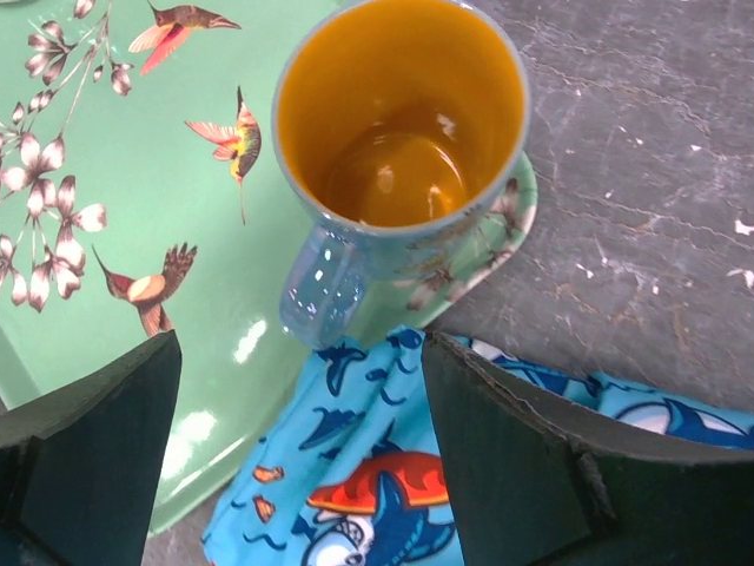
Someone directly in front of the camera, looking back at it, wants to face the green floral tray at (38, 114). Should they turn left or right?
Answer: right
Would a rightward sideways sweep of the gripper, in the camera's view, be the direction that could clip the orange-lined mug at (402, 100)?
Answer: yes
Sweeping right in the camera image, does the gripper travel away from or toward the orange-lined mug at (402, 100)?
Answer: toward
